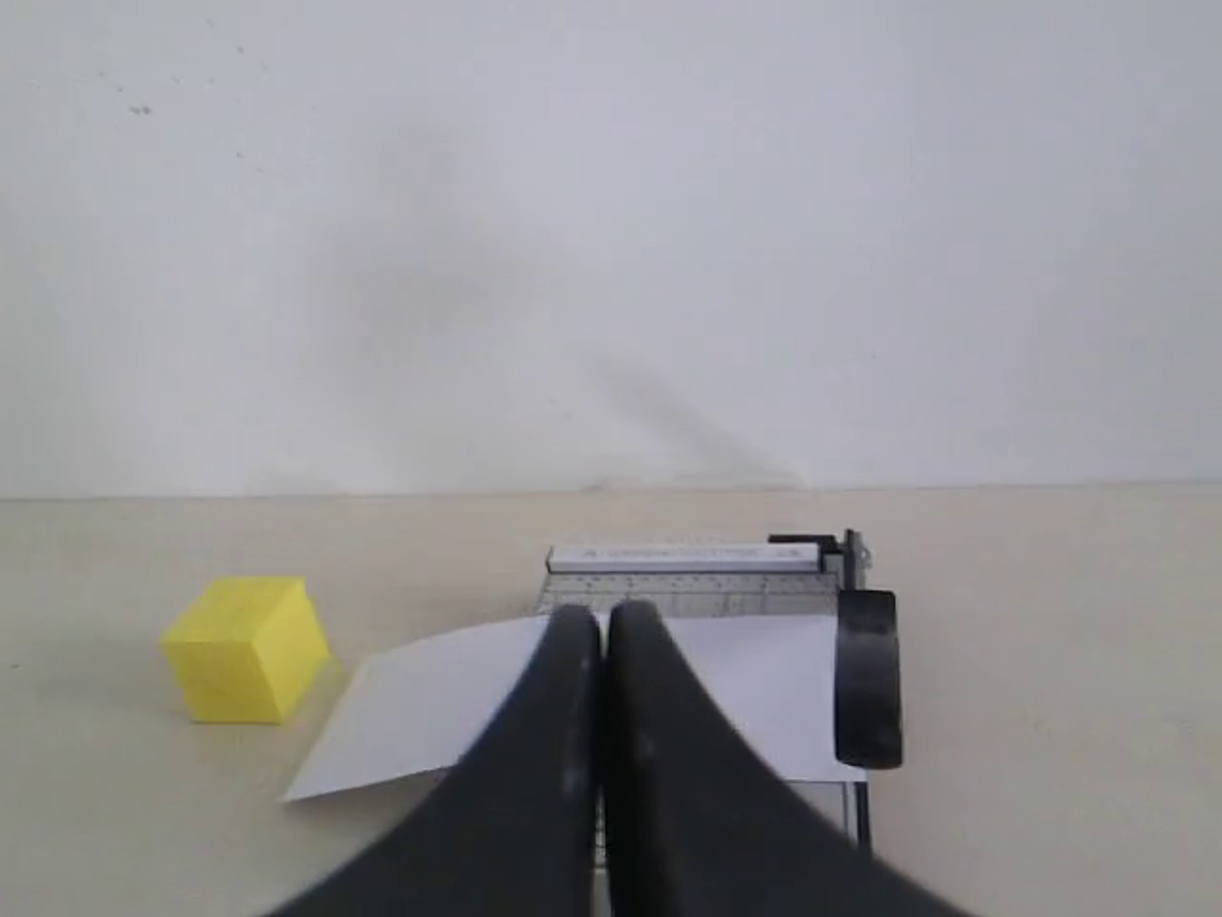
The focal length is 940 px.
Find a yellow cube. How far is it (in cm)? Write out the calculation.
Pixel: (249, 650)
Edge pixels: (219, 579), (278, 723)
Apparent size = sqrt((278 - 219)^2 + (723 - 579)^2) = 156 px
Actual size: about 9.6 cm
Depth = focal length * actual size / apparent size = 940 * 9.6 / 156 = 57.8 cm
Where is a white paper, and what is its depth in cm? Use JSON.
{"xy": [422, 698], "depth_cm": 49.6}
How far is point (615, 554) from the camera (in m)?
0.573
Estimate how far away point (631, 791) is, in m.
0.084
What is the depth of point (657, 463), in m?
0.709
